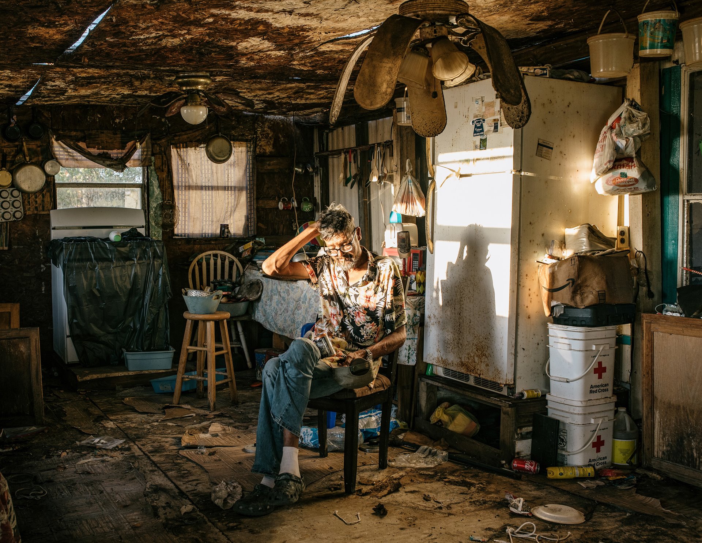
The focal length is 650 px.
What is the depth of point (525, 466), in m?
3.730
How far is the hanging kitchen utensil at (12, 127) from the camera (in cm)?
629.7
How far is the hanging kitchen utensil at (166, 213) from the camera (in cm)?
700.0
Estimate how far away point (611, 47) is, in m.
3.605
